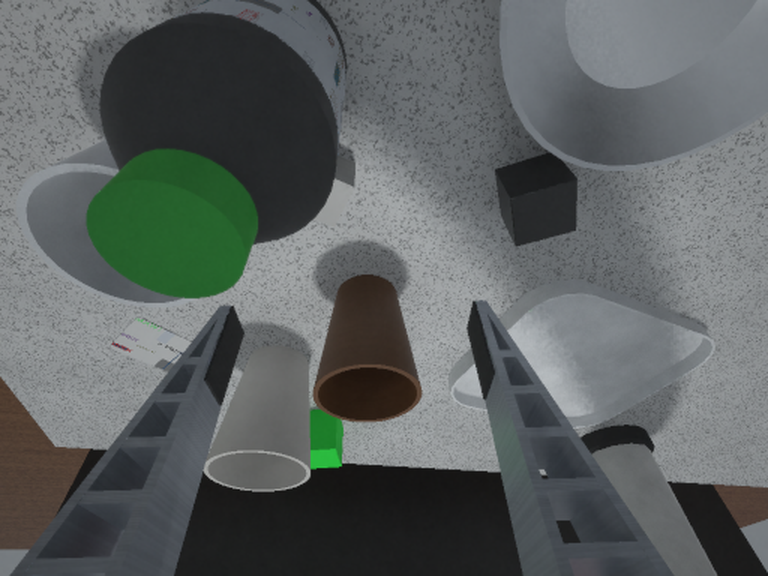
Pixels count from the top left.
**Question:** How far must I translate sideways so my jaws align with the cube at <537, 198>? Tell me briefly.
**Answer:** That's 0.093 m right.

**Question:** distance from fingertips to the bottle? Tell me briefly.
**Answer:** It's 0.090 m.

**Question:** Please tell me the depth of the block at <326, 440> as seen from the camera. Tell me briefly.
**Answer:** About 0.377 m.

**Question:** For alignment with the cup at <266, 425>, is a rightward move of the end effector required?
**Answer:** No

